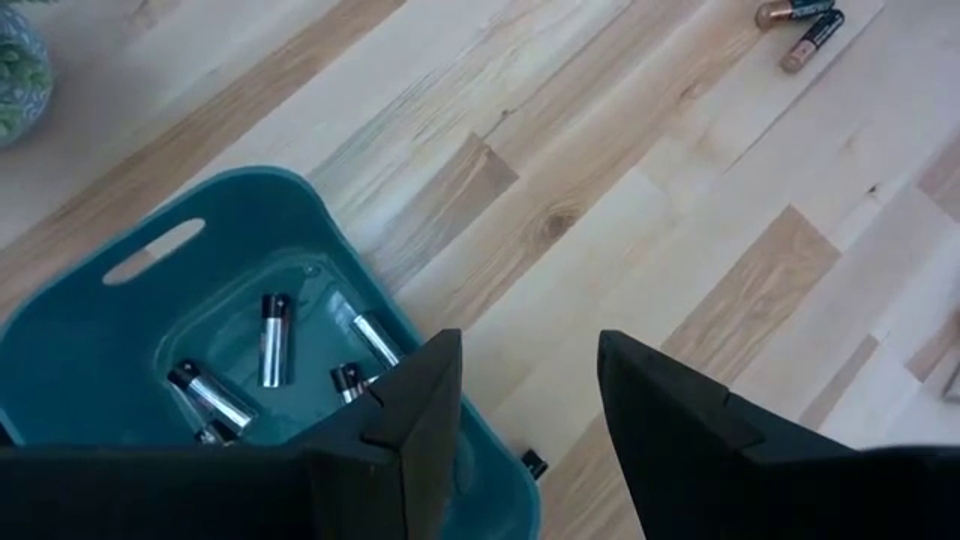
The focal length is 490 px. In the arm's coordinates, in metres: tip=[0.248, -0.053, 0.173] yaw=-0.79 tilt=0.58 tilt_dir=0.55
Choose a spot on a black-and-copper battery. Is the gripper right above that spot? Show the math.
Black-and-copper battery: at (275, 305)
Going straight down, the gripper lands at: (459, 373)
Gap right in the image ≈ -0.103 m
Gap up in the image ≈ 0.037 m
Image right, in the arm's axes = (cos(yaw), sin(yaw)) = (cos(-0.79), sin(-0.79)) = (0.704, -0.710)
Image up, in the arm's axes = (-sin(yaw), cos(yaw)) = (0.710, 0.704)
Move = gap right × image right + gap up × image up = -0.103 × (0.704, -0.710) + 0.037 × (0.710, 0.704) = (-0.046, 0.099) m
Goal = tip + move = (0.248, -0.053) + (-0.046, 0.099) = (0.202, 0.046) m
Length of the move = √((-0.046)² + 0.099²) = 0.109 m
Lined up (within 0.02 m)? 0.109 ≥ 0.02, so no
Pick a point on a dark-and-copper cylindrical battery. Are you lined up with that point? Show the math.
Dark-and-copper cylindrical battery: at (818, 35)
Going straight down, the gripper lands at: (459, 373)
Gap right in the image ≈ 0.230 m
Gap up in the image ≈ 0.216 m
Image right, in the arm's axes = (cos(yaw), sin(yaw)) = (cos(-0.79), sin(-0.79)) = (0.704, -0.710)
Image up, in the arm's axes = (-sin(yaw), cos(yaw)) = (0.710, 0.704)
Move = gap right × image right + gap up × image up = 0.230 × (0.704, -0.710) + 0.216 × (0.710, 0.704) = (0.315, -0.011) m
Goal = tip + move = (0.248, -0.053) + (0.315, -0.011) = (0.563, -0.064) m
Length of the move = √(0.315² + (-0.011)²) = 0.315 m
Lined up (within 0.02 m)? 0.315 ≥ 0.02, so no
